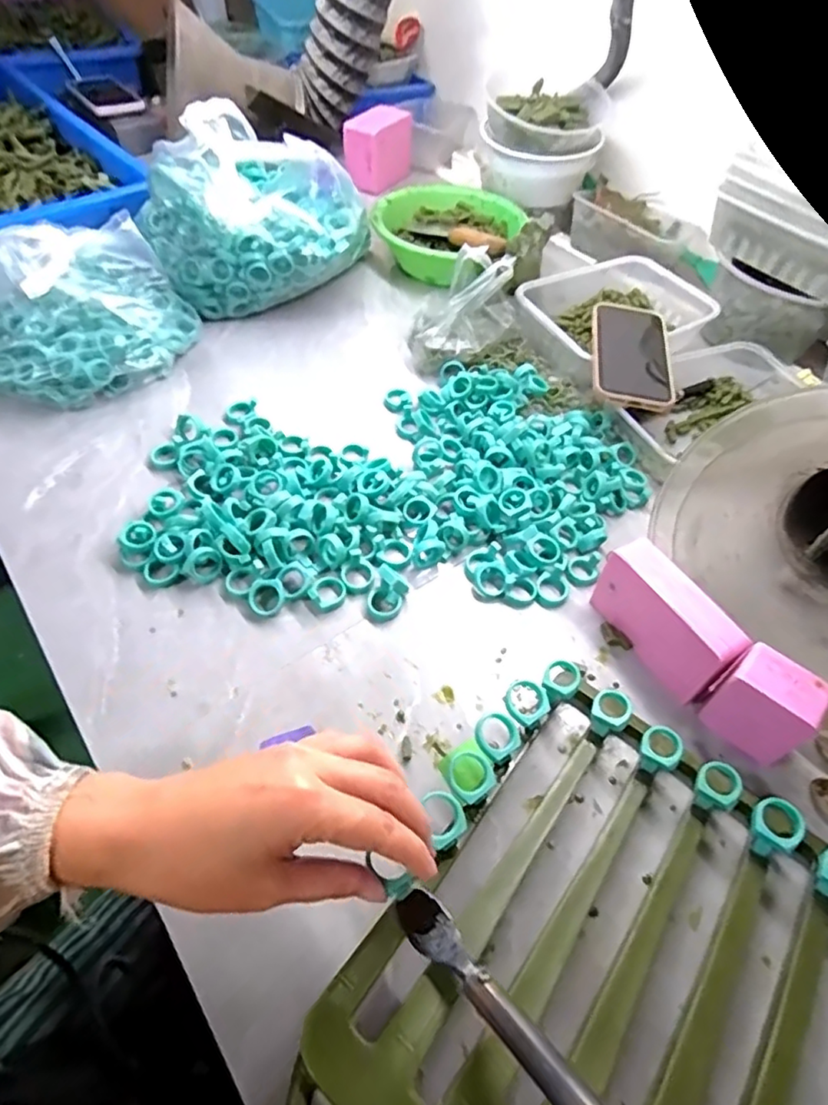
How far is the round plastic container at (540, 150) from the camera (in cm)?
85.1
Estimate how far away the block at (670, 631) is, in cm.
45.2
